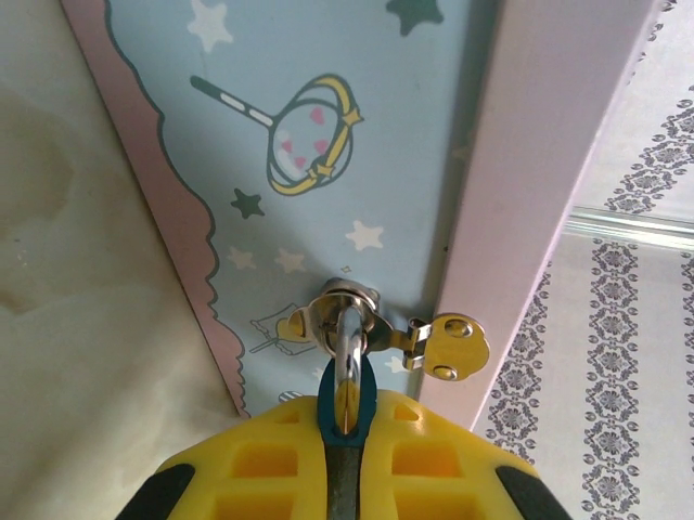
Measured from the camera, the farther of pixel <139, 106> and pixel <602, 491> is pixel <602, 491>.
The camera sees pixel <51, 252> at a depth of 0.069 meters.
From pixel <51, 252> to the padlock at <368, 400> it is 0.062 meters.
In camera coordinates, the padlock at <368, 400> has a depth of 0.084 meters.
